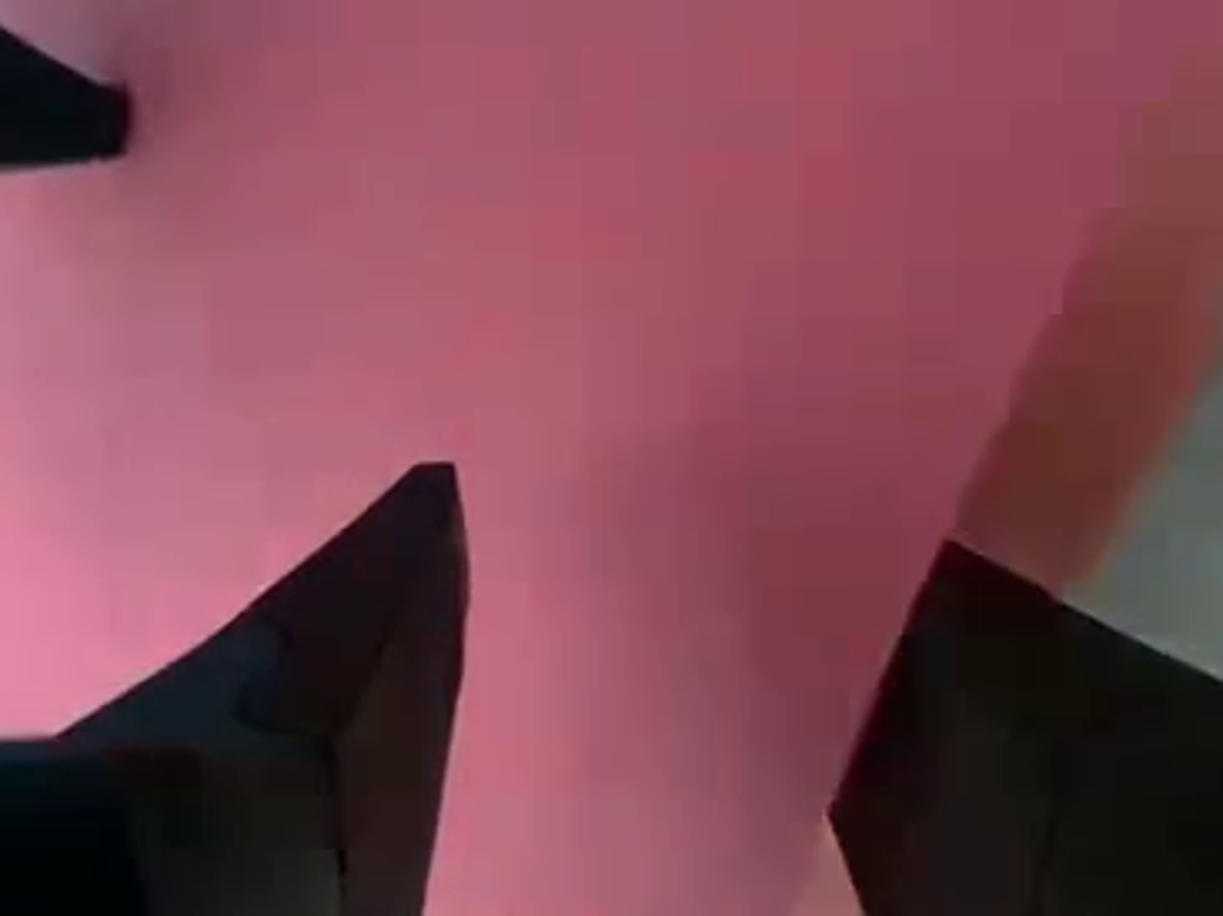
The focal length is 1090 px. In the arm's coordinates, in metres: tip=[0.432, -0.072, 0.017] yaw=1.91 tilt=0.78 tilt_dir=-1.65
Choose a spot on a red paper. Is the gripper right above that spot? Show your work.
Red paper: pixel (649, 38)
Spot straight below the gripper: (734, 488)
Offset right in the image ≈ -0.011 m
Offset up in the image ≈ 0.052 m
Image right, in the arm's axes = (cos(yaw), sin(yaw)) = (cos(1.91), sin(1.91)) = (-0.333, 0.943)
Image up, in the arm's axes = (-sin(yaw), cos(yaw)) = (-0.943, -0.333)
Move = offset right · image right + offset up · image up = -0.011 · (-0.333, 0.943) + 0.052 · (-0.943, -0.333) = (-0.045, -0.028) m
New position = tip + move = (0.432, -0.072) + (-0.045, -0.028) = (0.387, -0.100) m
Length of the move = √((-0.045)² + (-0.028)²) = 0.053 m
Lined up (within 0.02 m)? 0.053 ≥ 0.02, so no
